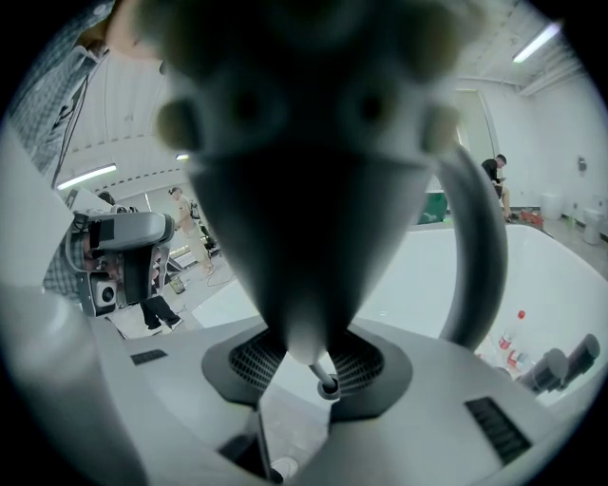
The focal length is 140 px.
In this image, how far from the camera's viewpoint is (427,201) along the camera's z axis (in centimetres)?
199.4

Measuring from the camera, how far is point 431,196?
1.930 metres

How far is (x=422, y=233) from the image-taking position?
0.629 m
